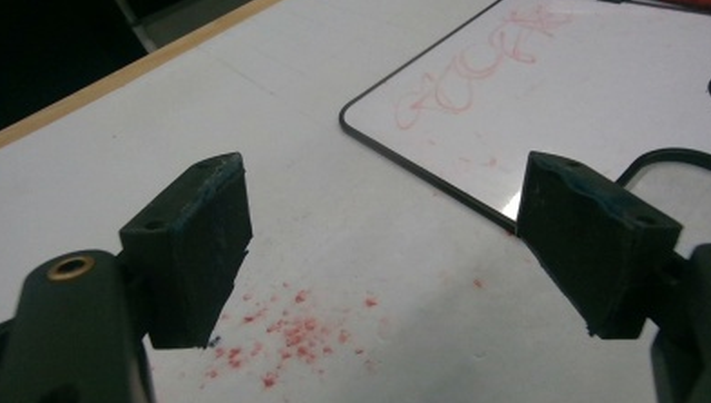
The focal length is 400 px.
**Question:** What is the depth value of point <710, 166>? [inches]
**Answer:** Close to 6.6 in.

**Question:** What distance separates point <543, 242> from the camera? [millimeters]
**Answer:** The depth is 100 mm.

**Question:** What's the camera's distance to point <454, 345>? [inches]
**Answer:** Approximately 5.8 in.

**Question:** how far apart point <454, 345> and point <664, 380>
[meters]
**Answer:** Roughly 0.085 m.

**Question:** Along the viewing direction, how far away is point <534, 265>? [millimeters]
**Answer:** Somewhere near 160 mm.

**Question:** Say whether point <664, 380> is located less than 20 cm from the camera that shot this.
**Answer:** yes

